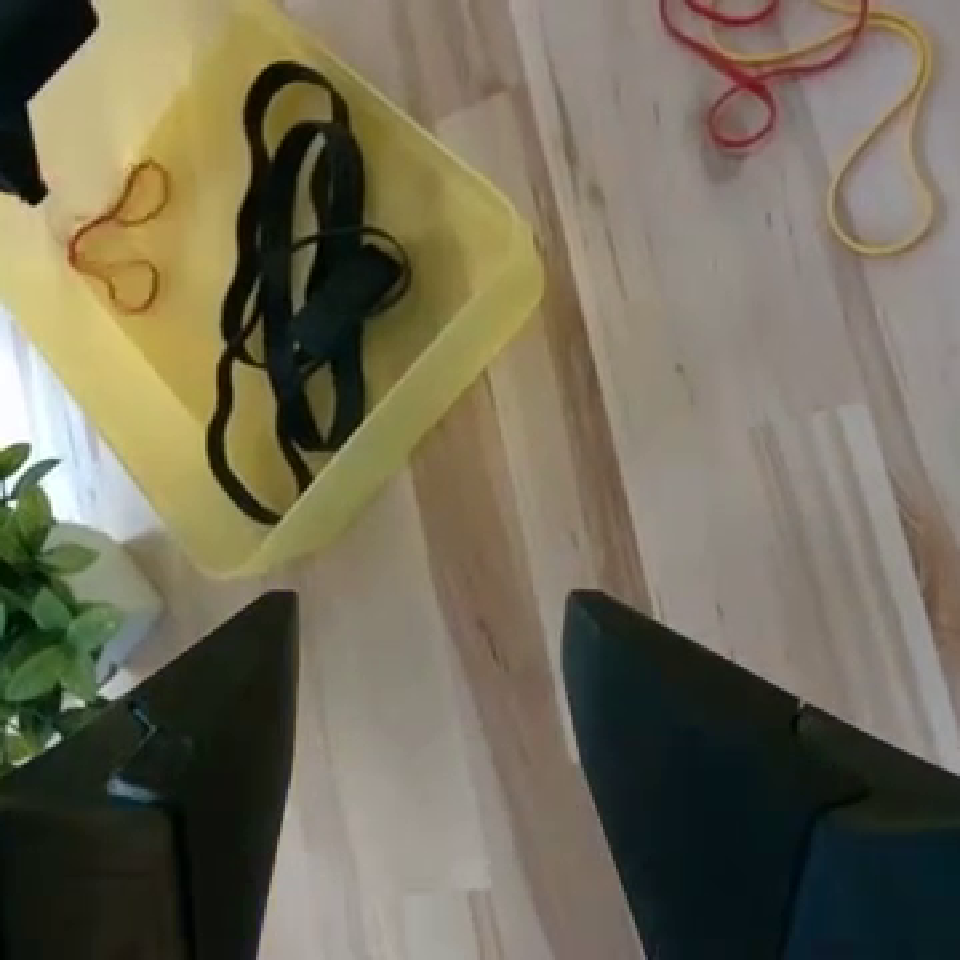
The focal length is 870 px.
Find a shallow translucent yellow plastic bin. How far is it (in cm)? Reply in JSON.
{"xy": [140, 102], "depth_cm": 44.7}
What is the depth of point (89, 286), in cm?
47.7
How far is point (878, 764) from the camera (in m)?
0.065
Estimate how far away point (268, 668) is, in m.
0.083
